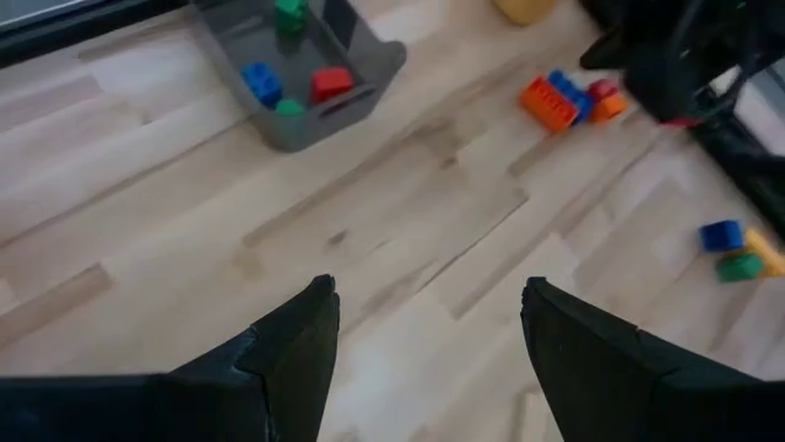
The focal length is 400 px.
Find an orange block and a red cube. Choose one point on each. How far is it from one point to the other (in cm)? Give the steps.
Orange block: at (541, 98), depth ≈ 45.5 cm
Red cube: at (331, 81), depth ≈ 36.9 cm
Offset in the image plane ≈ 22.7 cm
Depth offset = 45.5 - 36.9 = 8.6 cm
Distance = sqrt(offset in the image plane^2 + depth offset^2) = sqrt(22.7^2 + 8.6^2) = 24.3 cm
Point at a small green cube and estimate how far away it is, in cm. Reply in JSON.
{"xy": [740, 268], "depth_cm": 45.5}
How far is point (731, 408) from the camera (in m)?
0.047
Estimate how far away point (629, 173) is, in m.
0.485
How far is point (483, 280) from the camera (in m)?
0.391
